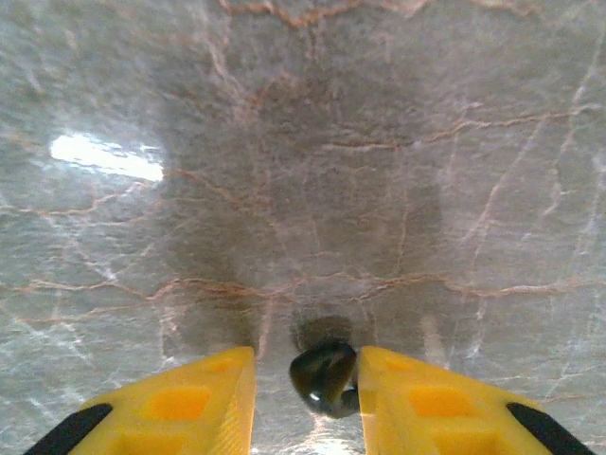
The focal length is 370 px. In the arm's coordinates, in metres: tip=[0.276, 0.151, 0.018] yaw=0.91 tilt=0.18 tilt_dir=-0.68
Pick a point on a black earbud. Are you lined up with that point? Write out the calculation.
Black earbud: pixel (323, 370)
Spot straight below the gripper: (308, 363)
Gap right in the image ~ 0.003 m
Gap up in the image ~ 0.004 m
Image right, in the arm's axes = (cos(yaw), sin(yaw)) = (cos(0.91), sin(0.91)) = (0.614, 0.790)
Image up, in the arm's axes = (-sin(yaw), cos(yaw)) = (-0.790, 0.614)
Move = gap right * image right + gap up * image up = 0.003 * (0.614, 0.790) + 0.004 * (-0.790, 0.614) = (-0.001, 0.005) m
Goal = tip + move = (0.276, 0.151) + (-0.001, 0.005) = (0.275, 0.156) m
Distance to move = sqrt((-0.001)**2 + 0.005**2) = 0.005 m
Lined up (within 0.02 m)? 0.005 < 0.02, so yes
